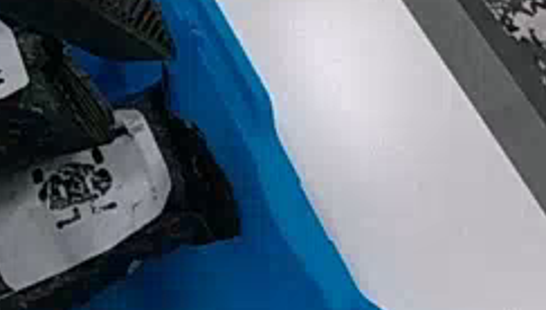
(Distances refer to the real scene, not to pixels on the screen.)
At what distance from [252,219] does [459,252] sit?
0.450ft

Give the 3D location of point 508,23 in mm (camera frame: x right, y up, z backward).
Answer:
(845, 476, -1674)

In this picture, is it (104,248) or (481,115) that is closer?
(104,248)

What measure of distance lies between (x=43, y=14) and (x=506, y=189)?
0.852 ft

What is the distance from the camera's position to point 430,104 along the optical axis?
0.314 meters

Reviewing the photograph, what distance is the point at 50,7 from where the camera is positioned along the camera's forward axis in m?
0.145

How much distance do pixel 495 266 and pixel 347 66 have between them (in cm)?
15.4

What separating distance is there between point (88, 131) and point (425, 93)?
0.702 ft

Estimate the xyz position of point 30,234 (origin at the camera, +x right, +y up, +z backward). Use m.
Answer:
(-0.084, -0.029, -0.184)

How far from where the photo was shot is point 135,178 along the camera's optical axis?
193mm

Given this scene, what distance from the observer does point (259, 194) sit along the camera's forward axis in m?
0.181

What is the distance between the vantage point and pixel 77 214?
0.615 ft

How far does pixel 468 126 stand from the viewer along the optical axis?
31.1 cm

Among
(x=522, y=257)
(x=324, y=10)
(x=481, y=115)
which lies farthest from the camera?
(x=481, y=115)

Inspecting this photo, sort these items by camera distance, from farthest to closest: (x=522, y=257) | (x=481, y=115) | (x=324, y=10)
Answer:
1. (x=481, y=115)
2. (x=324, y=10)
3. (x=522, y=257)

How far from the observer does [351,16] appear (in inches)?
13.39

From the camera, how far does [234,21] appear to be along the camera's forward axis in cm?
31.4

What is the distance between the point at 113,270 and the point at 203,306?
0.041 meters

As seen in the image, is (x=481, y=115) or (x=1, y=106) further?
(x=481, y=115)

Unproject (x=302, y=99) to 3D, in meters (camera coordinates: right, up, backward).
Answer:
(0.018, 0.032, -0.293)

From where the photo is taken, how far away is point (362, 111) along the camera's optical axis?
298 mm

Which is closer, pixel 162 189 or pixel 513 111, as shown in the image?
pixel 162 189

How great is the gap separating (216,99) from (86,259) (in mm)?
75
